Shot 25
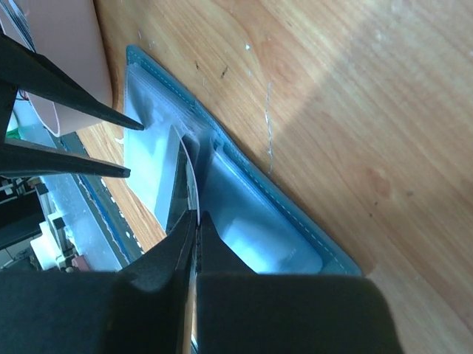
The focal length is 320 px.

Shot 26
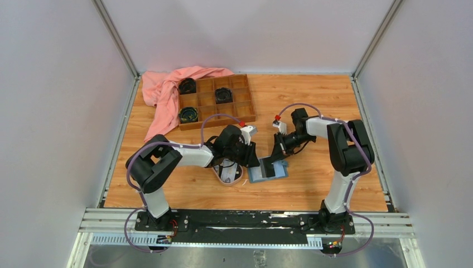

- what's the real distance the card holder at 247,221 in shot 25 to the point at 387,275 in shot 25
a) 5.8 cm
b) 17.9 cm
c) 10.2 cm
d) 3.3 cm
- a
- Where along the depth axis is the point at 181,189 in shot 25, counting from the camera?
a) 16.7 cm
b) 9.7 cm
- a
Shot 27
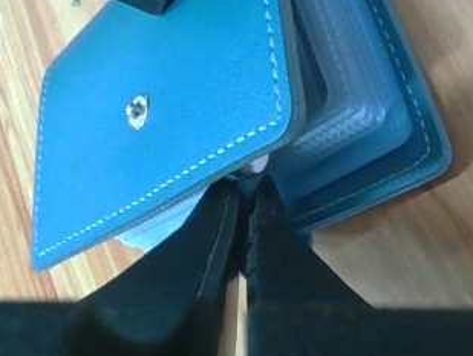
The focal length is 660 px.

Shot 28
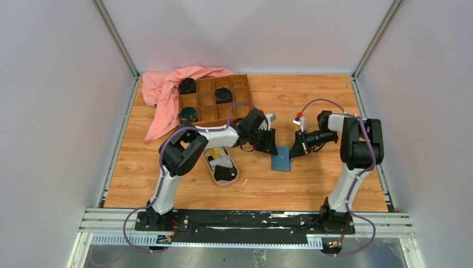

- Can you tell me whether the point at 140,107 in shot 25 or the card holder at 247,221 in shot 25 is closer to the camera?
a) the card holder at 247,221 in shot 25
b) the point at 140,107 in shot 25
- a
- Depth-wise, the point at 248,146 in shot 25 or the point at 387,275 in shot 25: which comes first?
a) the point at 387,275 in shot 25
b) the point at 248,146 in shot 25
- a
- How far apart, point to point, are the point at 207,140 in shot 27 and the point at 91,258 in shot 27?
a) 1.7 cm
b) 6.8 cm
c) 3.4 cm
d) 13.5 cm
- d
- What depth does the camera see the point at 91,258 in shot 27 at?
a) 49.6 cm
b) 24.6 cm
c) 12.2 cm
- b
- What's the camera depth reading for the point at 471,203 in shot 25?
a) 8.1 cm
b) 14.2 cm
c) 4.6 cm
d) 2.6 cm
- a
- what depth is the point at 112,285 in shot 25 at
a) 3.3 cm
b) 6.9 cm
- a
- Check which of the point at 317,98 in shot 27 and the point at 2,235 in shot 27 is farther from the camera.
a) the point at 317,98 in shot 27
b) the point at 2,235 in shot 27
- b
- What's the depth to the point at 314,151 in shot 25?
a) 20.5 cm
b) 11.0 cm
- b
